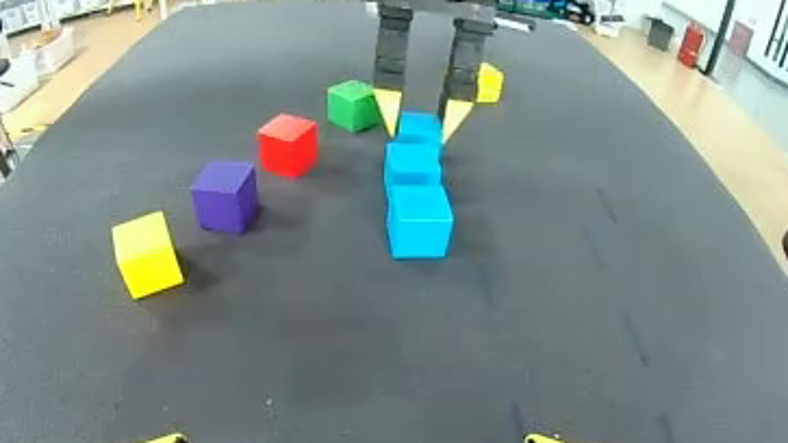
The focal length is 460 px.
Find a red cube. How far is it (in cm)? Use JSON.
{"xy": [287, 140], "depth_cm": 28.2}
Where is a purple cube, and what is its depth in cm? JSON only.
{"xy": [224, 187], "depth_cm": 24.4}
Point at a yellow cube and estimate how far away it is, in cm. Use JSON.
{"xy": [144, 244], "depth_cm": 21.2}
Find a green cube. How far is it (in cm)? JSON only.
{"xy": [354, 111], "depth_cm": 33.4}
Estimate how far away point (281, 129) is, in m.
0.290
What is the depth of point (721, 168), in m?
2.005
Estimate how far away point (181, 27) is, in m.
0.549
